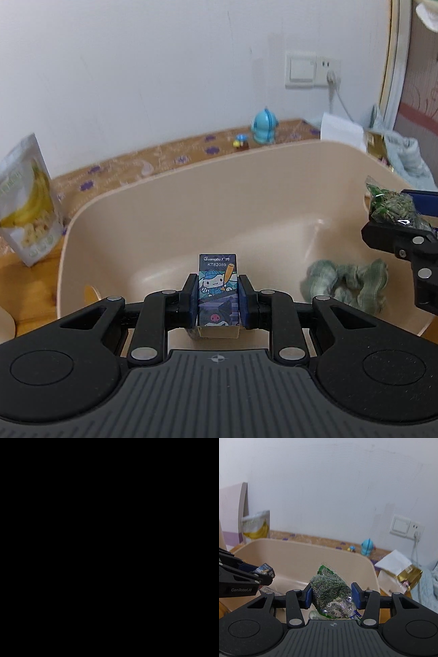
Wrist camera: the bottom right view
the gold packet located at (409, 574) camera depth ... 300 mm
the point at (280, 522) to the point at (238, 593) depth separation ... 522 mm
more distant of the point at (258, 551) / the point at (345, 467) ... The point at (345, 467)
